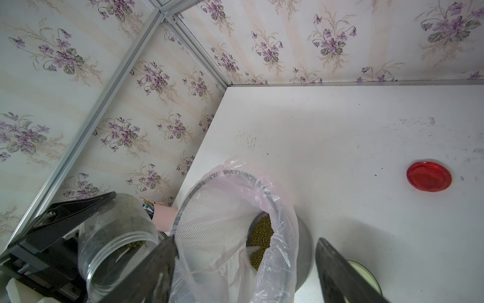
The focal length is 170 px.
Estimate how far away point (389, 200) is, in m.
0.385
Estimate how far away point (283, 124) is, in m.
0.612
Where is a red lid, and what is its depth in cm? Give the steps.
Location: (429, 177)
Opposite edges: (429, 161), (429, 191)
Apparent size = 191 - 161 = 30 px
Physical size ≈ 6.1 cm
Depth = focal length * physical size / apparent size = 170 * 6.1 / 30 = 34.6 cm
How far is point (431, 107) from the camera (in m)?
0.410
